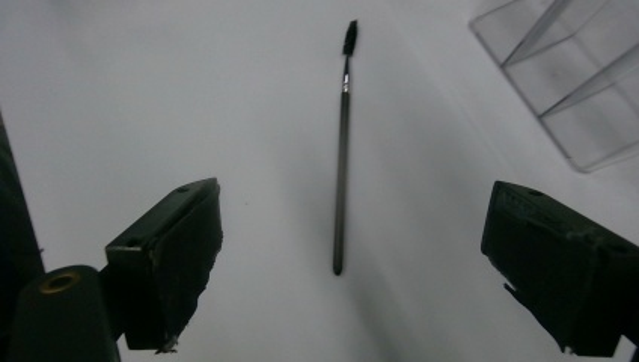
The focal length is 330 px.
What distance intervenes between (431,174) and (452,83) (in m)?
0.065

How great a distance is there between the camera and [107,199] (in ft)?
0.679

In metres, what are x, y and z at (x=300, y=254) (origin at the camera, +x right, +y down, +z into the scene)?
(-0.011, 0.043, 0.193)

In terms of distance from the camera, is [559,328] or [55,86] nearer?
[559,328]

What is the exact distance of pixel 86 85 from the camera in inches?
9.04

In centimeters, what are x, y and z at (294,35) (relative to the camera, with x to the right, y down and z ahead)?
(-1.7, -10.3, 23.3)

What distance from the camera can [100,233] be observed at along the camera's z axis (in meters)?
0.201

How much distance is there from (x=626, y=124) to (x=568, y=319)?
0.666 feet

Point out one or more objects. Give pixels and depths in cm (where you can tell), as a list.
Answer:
- clear plastic divided box [573,83]
- thin black brush [342,142]: 21.0 cm

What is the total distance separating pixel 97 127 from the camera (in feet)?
0.723

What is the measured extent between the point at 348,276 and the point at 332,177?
6.0 centimetres

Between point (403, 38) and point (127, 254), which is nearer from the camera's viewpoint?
point (127, 254)

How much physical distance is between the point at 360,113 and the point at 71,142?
19.5cm

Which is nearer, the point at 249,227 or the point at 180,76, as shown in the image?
the point at 249,227

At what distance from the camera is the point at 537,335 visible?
0.577 ft

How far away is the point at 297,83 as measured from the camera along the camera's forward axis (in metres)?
0.223

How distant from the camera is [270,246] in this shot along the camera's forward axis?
0.195 metres

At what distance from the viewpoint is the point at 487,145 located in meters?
0.205
